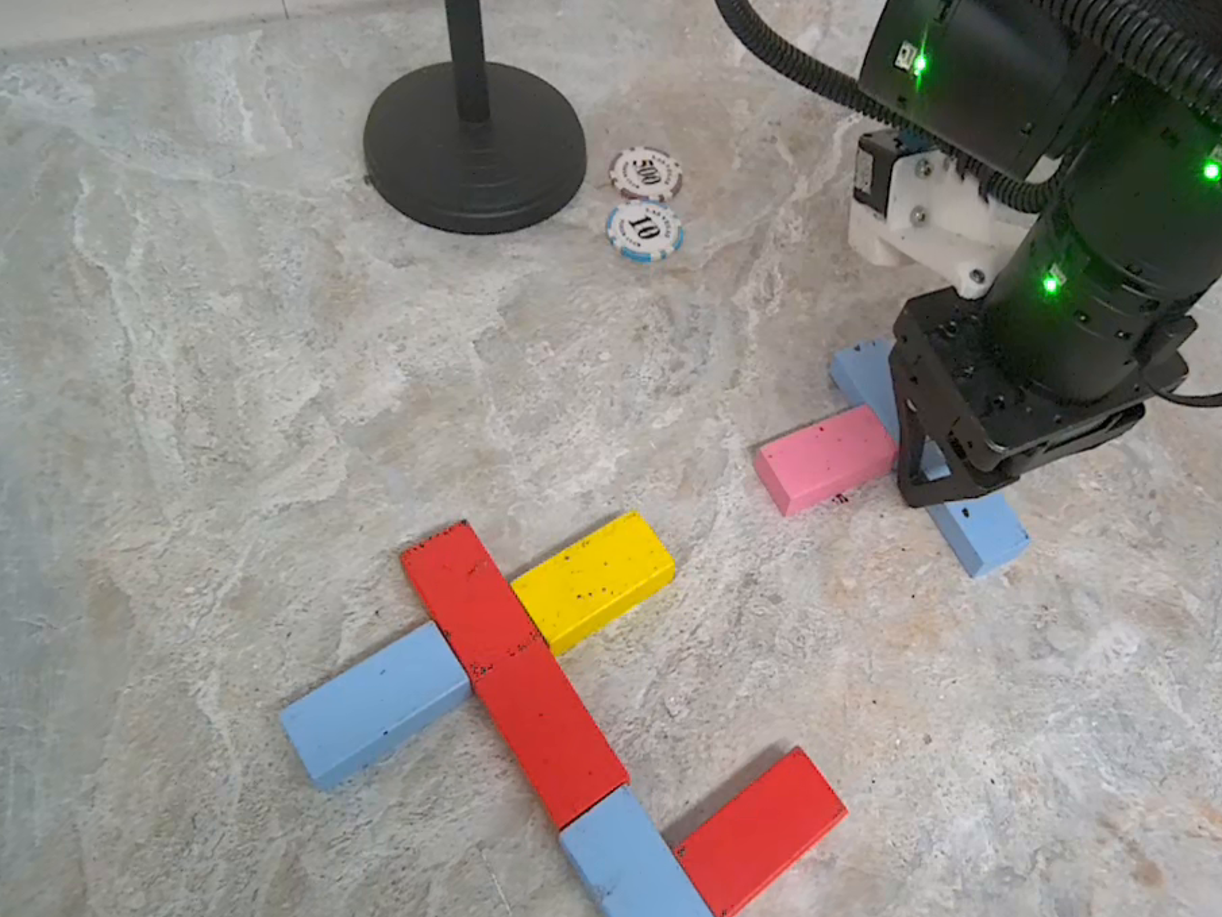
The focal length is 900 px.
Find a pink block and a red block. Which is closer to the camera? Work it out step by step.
Pink block: pixel (827, 458), depth ≈ 40.6 cm
Red block: pixel (782, 813), depth ≈ 32.8 cm
Comparison: 32.8 < 40.6
Closer to the camera: red block
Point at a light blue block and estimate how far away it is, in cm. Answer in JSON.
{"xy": [620, 852], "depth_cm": 31.2}
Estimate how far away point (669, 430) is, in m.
0.420
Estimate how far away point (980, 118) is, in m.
0.270
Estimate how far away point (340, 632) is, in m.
0.351
